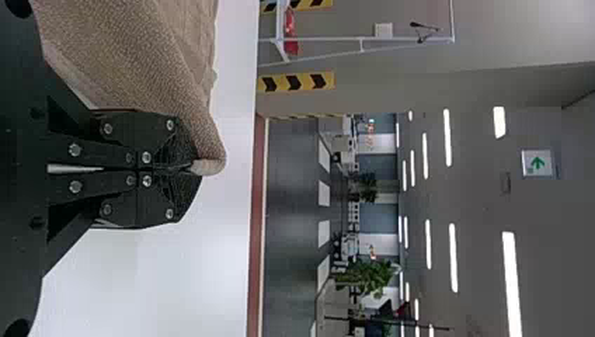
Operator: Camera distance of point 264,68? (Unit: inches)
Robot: It's 91.1 in away.
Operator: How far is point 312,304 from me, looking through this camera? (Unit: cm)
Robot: Close to 578.4 cm.
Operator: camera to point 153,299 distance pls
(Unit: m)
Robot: About 0.327 m.
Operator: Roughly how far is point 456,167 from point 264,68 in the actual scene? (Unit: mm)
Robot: Around 4738 mm, point to point.
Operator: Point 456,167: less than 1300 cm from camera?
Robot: yes
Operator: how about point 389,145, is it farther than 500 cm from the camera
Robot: yes
